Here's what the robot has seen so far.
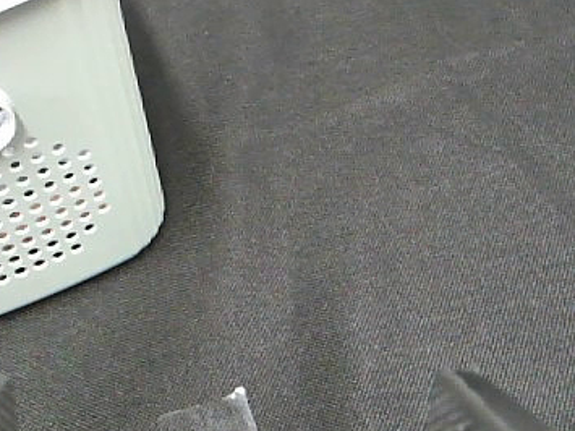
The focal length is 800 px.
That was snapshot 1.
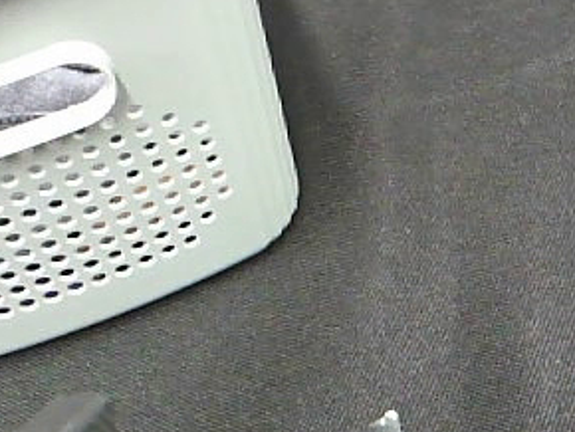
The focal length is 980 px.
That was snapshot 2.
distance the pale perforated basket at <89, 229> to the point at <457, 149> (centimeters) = 18.7
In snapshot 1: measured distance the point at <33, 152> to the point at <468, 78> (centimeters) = 29.9
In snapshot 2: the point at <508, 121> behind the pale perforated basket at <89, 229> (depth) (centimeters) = 8.7
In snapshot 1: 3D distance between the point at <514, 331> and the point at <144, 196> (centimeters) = 20.2
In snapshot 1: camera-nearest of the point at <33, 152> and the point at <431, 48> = point at <33, 152>
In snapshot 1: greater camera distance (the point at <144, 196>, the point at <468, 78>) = point at <468, 78>
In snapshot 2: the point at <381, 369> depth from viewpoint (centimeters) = 41.2
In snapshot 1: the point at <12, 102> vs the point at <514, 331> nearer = point at <12, 102>
